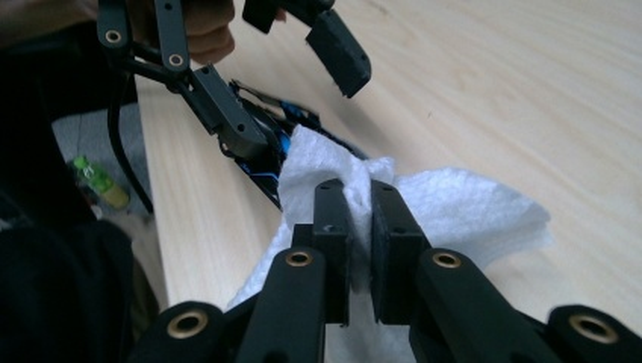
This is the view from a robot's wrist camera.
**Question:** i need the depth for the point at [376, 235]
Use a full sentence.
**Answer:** The scene depth at the point at [376, 235] is 8.6 cm.

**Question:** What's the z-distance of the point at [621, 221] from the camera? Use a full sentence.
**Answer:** The point at [621, 221] has a depth from the camera of 16.7 cm.

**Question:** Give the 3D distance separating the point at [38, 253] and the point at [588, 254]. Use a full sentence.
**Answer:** The direct distance between the point at [38, 253] and the point at [588, 254] works out to 35.8 cm.

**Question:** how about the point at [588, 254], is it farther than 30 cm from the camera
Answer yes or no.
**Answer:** No.

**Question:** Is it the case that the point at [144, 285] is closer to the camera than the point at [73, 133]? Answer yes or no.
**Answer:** Yes.

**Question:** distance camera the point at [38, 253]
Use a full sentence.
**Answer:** The point at [38, 253] has a depth from the camera of 25.0 cm.

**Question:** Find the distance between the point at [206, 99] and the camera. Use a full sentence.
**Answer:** Looking through the camera, the point at [206, 99] is about 13.5 cm away.

